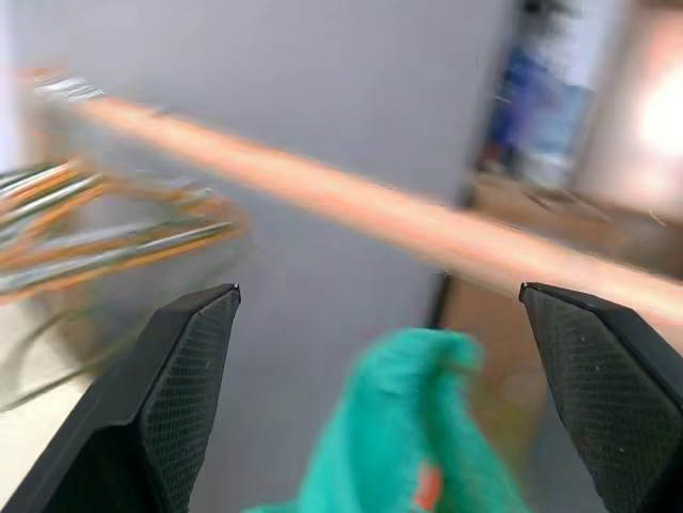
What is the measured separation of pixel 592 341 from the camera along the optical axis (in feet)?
0.25

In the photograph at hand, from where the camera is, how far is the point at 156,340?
71mm

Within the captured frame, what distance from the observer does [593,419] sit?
7.7cm

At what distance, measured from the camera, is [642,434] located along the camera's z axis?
6.5cm

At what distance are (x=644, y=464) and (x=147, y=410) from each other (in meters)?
0.08

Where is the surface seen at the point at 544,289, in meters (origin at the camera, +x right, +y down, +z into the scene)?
(0.049, 0.007, 0.098)

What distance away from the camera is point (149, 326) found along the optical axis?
7.5cm

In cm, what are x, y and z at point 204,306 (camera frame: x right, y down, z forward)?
(-2.6, 1.0, 8.3)

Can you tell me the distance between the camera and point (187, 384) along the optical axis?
7.3 cm

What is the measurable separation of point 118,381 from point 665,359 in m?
0.09

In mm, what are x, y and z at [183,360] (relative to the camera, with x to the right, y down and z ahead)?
(-26, 18, 71)

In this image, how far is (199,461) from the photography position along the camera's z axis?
0.263ft

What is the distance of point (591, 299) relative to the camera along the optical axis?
0.08 meters

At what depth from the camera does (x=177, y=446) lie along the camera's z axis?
0.227 feet
